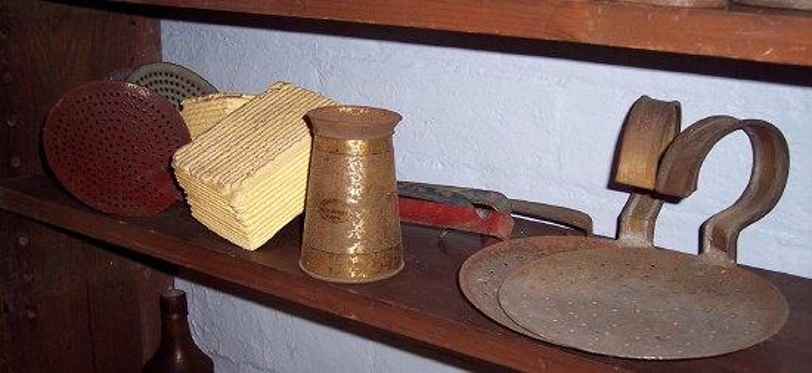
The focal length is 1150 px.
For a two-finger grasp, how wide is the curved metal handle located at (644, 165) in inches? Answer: Approximately 1.0 inches
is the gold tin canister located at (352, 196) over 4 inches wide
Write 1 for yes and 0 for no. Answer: 0
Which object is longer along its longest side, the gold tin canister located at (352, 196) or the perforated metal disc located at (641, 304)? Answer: The perforated metal disc
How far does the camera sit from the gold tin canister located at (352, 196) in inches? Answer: Approximately 30.7 inches
